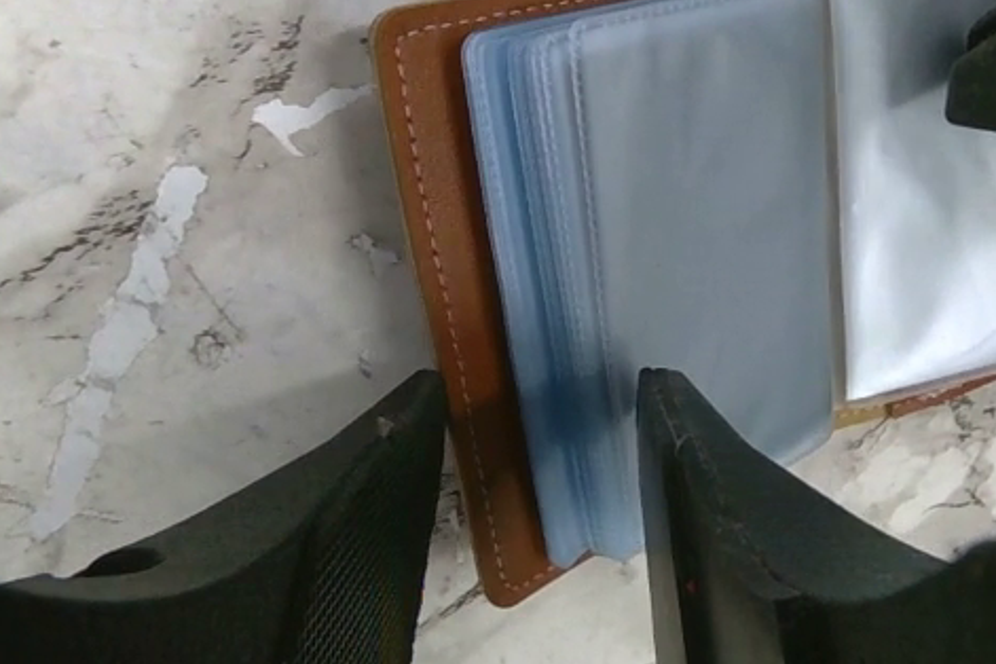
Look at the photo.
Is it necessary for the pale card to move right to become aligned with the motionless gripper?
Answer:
No
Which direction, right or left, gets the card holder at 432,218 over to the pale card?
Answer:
Right
